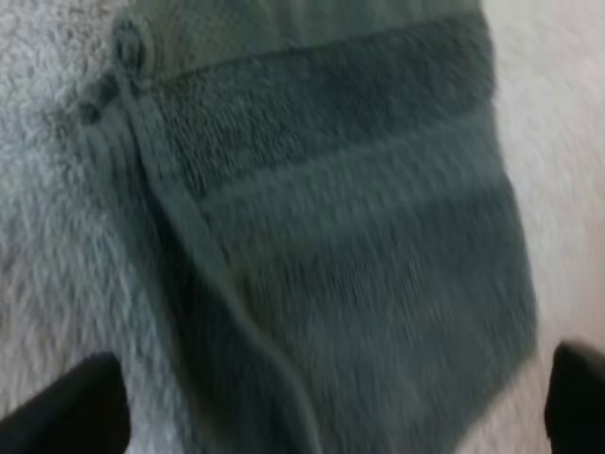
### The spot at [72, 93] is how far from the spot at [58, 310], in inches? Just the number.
2.1

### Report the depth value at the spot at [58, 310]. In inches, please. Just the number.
5.4

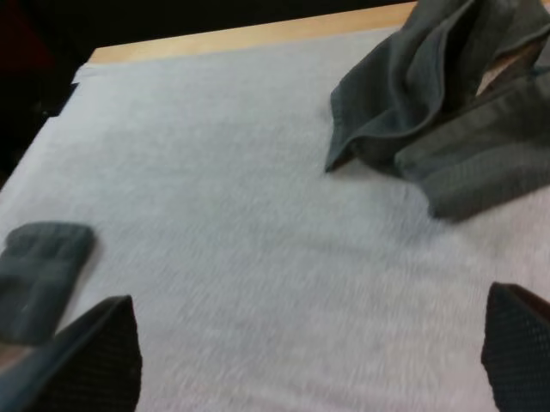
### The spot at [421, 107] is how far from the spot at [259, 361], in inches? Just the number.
11.0

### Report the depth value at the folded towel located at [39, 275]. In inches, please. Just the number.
24.2

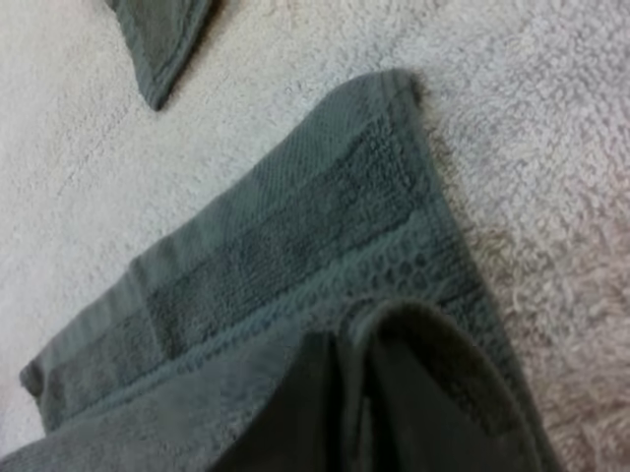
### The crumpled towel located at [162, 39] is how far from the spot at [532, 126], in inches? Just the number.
6.9

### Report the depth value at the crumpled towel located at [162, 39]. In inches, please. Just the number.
10.3

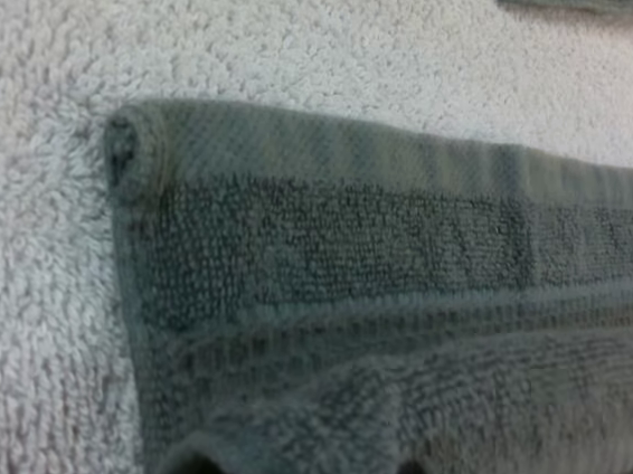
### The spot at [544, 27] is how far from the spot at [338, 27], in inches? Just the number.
4.5

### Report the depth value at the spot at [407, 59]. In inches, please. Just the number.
7.6

